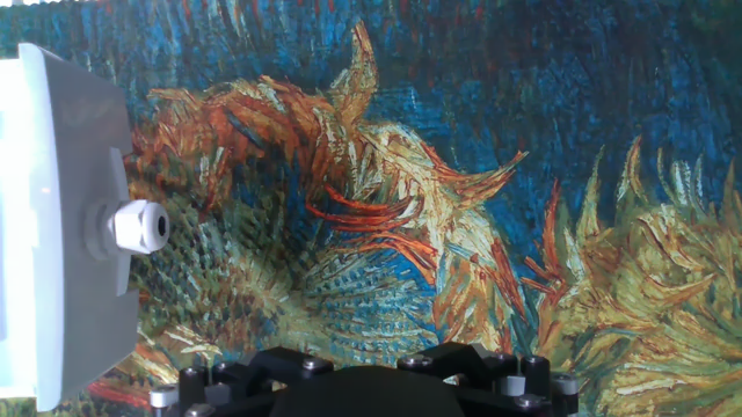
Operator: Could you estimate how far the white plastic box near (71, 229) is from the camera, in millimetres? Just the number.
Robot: 245
